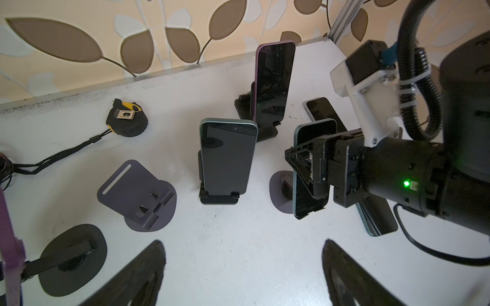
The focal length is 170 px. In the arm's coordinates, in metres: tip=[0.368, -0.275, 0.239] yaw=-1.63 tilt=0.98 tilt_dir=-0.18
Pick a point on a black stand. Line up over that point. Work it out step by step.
Black stand: at (219, 198)
Spot straight below the gripper: (219, 252)
Error right in the image ≈ -0.008 m
Error up in the image ≈ 0.082 m
Image right, in the arm's axes = (cos(yaw), sin(yaw)) = (cos(-1.63), sin(-1.63)) = (-0.059, -0.998)
Image up, in the arm's axes = (-sin(yaw), cos(yaw)) = (0.998, -0.059)
Move = error right × image right + error up × image up = -0.008 × (-0.059, -0.998) + 0.082 × (0.998, -0.059) = (0.082, 0.003) m
Target = tip + move = (0.368, -0.275) + (0.082, 0.003) = (0.450, -0.272) m
Length of the move = √(0.082² + 0.003²) = 0.082 m
Lined up to begin with (within 0.02 m)? 0.082 ≥ 0.02, so no
